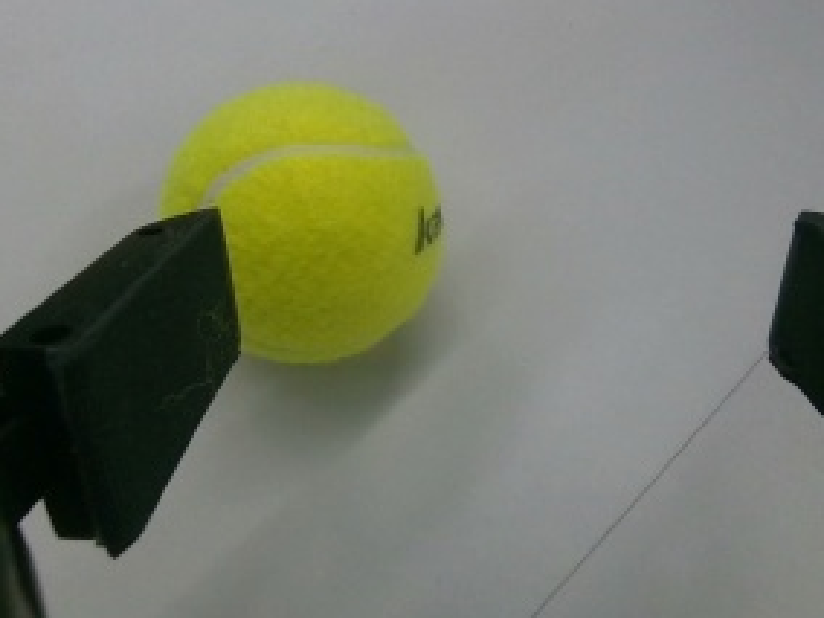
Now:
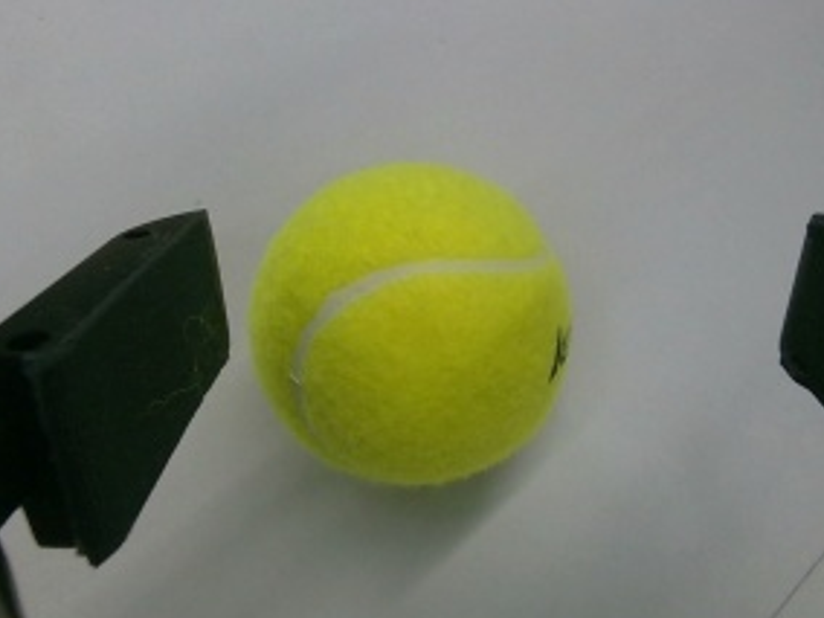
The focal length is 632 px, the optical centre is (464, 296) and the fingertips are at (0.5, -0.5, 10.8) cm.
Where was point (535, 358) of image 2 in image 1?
[395, 227]
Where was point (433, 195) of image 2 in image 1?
[302, 98]
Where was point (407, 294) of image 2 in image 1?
[275, 171]
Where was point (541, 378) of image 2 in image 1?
[404, 247]
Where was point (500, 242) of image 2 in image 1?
[360, 132]
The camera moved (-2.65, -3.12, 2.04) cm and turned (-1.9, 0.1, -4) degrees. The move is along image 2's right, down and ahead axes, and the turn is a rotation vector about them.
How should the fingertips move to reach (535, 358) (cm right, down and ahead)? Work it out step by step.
Same point in image 1: (395, 227)
Lens distortion: small
With the camera's turn undone = (395, 227) rotated by (1.9, -0.1, 4) degrees = (399, 201)
Parallax in y = 201 − 358 = -157 px
Pixels from centre = 201 − 296 = -95 px
Depth = (focal length × move down − pixels from centre × move ahead) ÷ parallax = (632 × (-3.12) − (-95) × 2.04) ÷ (-157) = (-1971.84 − (-193.8)) ÷ (-157) = -1778.04 ÷ (-157) = 11.3 cm
Right of the camera = (x − centre x) × depth ÷ focal length = (535 − 464) × 11.3 ÷ 632 = 1.3 cm
Down from the camera = (y − centre y) × depth ÷ focal length = (358 − 296) × 11.3 ÷ 632 = 1.1 cm
Offset = (right, down, depth) − fingertips = (1.3, 1.1, 11.3) − (0.5, -0.5, 10.8) = (0.8, 1.6, 0.5) cm
Between the fingers? maybe
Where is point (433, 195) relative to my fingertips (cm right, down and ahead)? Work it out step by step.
Same point in image 1: (302, 98)
Lens distortion: small
With the camera's turn undone = (302, 98) rotated by (1.9, -0.1, 4) degrees = (314, 64)
Parallax in y = 64 − 195 = -131 px
Pixels from centre = 64 − 296 = -232 px
Depth = (focal length × move down − pixels from centre × move ahead) ÷ parallax = (632 × (-3.12) − (-232) × 2.04) ÷ (-131) = (-1971.84 − (-473.28)) ÷ (-131) = -1498.56 ÷ (-131) = 11.4 cm
Right of the camera = (x − centre x) × depth ÷ focal length = (433 − 464) × 11.4 ÷ 632 = -0.6 cm
Down from the camera = (y − centre y) × depth ÷ focal length = (195 − 296) × 11.4 ÷ 632 = -1.8 cm
Offset = (right, down, depth) − fingertips = (-0.6, -1.8, 11.4) − (0.5, -0.5, 10.8) = (-1.1, -1.3, 0.6) cm
Between the fingers? maybe
